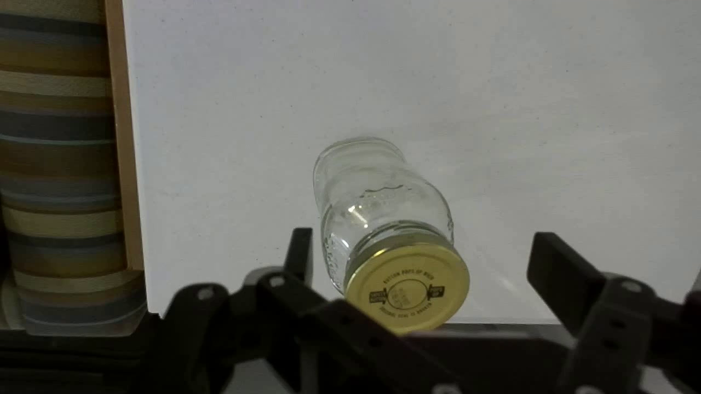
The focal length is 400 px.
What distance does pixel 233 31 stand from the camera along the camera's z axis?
309 mm

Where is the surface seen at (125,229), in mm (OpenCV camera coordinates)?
(-223, 29, 396)

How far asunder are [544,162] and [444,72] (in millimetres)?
135

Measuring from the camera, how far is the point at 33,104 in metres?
0.353

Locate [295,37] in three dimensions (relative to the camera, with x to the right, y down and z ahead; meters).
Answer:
(-0.044, -0.127, 0.316)

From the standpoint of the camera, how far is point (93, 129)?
0.372 metres

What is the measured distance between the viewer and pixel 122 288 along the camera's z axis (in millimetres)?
437

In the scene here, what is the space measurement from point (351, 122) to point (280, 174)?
78 millimetres

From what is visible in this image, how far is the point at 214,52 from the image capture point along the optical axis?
0.313 m

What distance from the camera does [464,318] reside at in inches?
17.52

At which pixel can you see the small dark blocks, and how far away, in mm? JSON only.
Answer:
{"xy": [378, 296], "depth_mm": 205}

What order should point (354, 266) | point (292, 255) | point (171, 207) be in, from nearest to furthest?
point (292, 255), point (354, 266), point (171, 207)

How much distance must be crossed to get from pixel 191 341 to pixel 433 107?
0.304 meters

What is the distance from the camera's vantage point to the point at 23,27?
33.2 cm

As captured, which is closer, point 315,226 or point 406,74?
point 406,74

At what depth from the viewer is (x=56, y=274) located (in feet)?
1.356

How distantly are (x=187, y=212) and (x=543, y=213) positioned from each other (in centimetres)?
34.3

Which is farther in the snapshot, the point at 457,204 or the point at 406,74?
the point at 457,204
